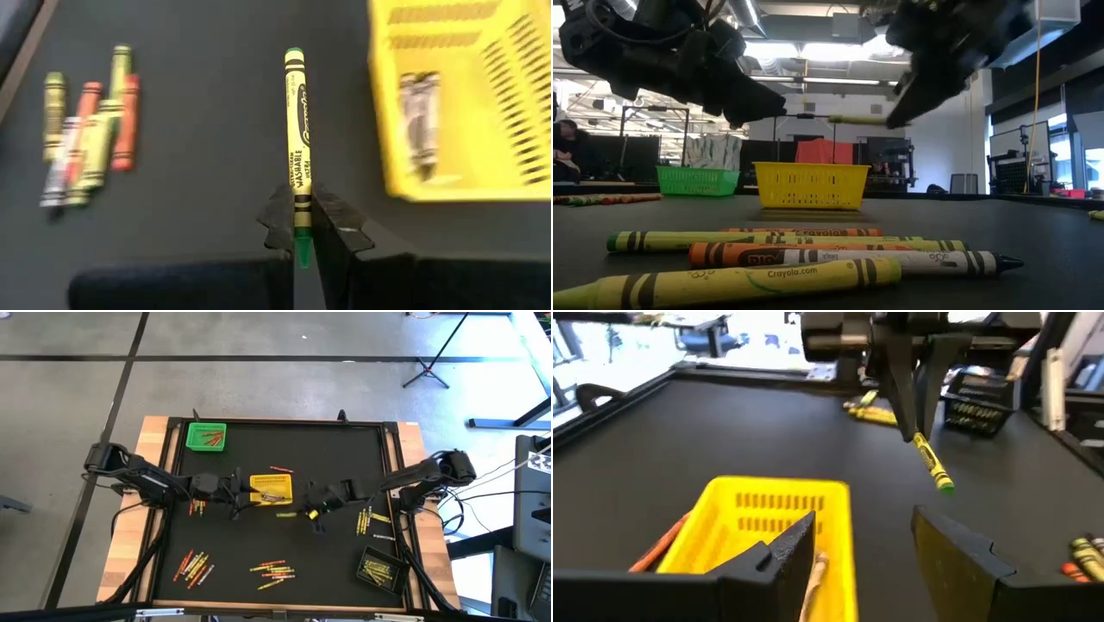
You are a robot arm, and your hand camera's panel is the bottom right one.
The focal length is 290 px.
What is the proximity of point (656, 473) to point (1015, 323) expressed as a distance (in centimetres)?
38.3

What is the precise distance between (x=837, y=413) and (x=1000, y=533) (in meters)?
0.31

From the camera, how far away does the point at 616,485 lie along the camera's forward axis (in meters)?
0.31

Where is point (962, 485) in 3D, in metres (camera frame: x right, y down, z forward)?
(0.165, 0.023, 0.345)

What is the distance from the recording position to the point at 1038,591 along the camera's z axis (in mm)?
45

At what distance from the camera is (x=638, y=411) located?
464 millimetres

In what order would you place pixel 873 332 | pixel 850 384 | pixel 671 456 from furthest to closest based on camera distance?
pixel 850 384, pixel 671 456, pixel 873 332

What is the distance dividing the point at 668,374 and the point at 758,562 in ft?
2.09

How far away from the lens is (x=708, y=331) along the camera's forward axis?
1907 millimetres

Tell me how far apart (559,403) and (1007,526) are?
3.13 m

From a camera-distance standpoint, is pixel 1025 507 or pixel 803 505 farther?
pixel 1025 507

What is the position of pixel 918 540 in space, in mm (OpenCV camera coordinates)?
(30, 24, 93)

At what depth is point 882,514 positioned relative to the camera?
0.30m

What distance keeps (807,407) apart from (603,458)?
0.30 m

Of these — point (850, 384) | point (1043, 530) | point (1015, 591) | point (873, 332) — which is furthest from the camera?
point (850, 384)

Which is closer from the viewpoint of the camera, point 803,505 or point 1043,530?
point 803,505

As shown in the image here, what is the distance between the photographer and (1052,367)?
0.50 m

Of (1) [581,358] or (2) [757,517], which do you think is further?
(1) [581,358]

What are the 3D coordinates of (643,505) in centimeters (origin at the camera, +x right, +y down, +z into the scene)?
(-19.1, 3.9, 29.2)

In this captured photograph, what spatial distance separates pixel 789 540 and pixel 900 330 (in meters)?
0.19

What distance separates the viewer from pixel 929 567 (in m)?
0.09

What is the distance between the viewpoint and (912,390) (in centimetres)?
21.5

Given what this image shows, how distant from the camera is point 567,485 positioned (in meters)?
0.31
